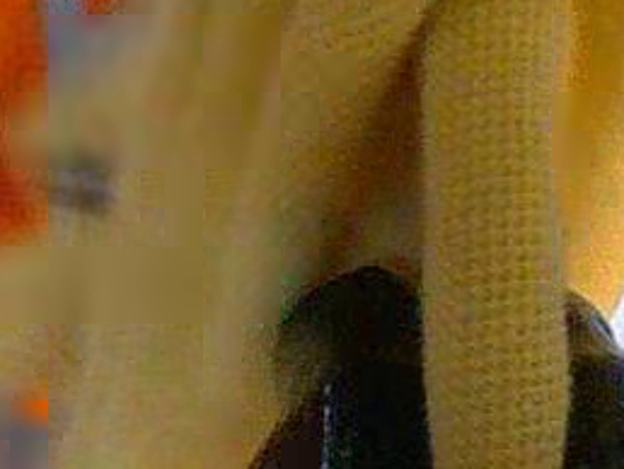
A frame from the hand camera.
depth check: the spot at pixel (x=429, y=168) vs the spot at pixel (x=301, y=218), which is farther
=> the spot at pixel (x=301, y=218)
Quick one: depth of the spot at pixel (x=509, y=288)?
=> 63mm
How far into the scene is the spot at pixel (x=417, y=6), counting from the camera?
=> 66mm
